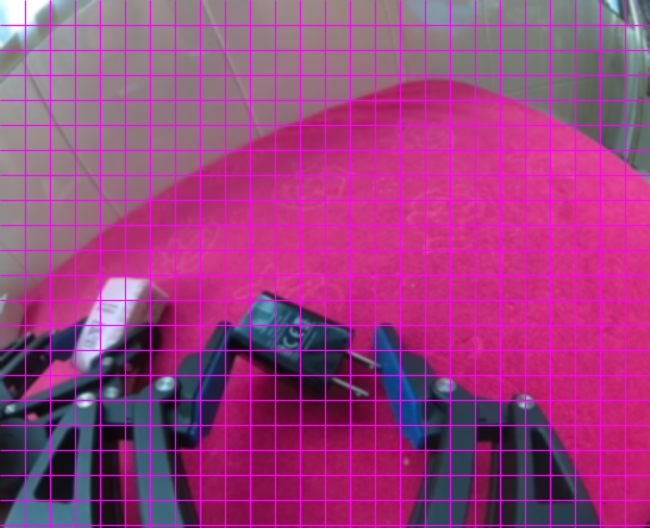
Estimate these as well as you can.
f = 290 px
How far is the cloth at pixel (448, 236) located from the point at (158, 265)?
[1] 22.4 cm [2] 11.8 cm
1
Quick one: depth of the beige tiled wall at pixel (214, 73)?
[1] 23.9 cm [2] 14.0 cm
1
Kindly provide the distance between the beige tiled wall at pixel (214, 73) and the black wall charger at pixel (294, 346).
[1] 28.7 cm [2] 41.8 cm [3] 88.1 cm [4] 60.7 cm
1
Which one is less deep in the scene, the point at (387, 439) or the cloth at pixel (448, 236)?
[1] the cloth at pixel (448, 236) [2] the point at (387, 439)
2
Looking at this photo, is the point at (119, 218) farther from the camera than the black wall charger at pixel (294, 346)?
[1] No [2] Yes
2
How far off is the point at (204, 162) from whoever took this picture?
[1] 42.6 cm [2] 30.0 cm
2
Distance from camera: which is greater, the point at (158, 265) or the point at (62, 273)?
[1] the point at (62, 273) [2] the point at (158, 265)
1
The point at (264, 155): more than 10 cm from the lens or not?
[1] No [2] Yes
2
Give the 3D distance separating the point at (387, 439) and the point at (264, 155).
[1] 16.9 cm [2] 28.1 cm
2
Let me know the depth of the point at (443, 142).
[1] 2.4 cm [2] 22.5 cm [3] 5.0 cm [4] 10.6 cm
2
